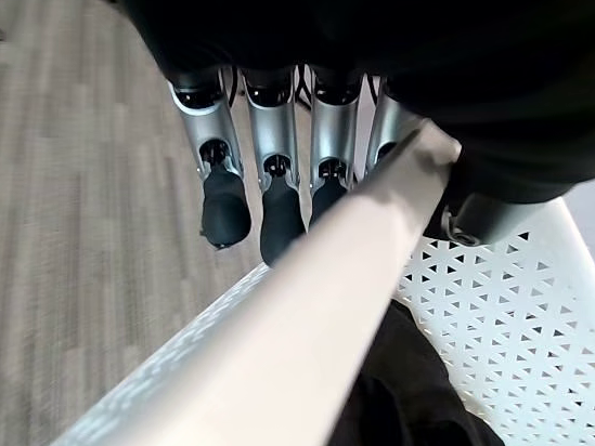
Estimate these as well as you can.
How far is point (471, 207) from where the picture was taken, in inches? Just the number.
3.5

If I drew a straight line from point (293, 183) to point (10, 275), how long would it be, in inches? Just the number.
31.5

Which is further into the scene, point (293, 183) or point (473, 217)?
point (293, 183)

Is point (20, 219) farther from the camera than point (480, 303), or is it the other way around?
point (20, 219)

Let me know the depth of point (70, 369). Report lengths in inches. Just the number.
26.3

